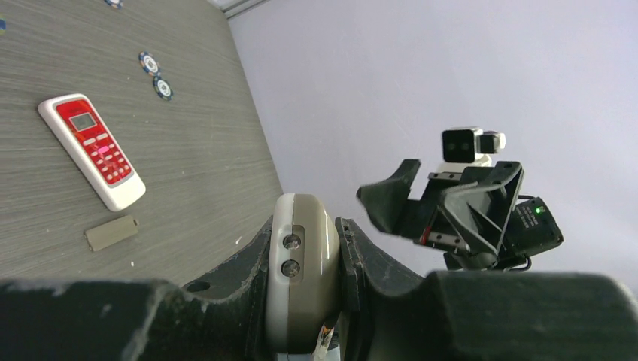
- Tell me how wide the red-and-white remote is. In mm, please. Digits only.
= 52
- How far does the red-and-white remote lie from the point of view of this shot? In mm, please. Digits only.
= 339
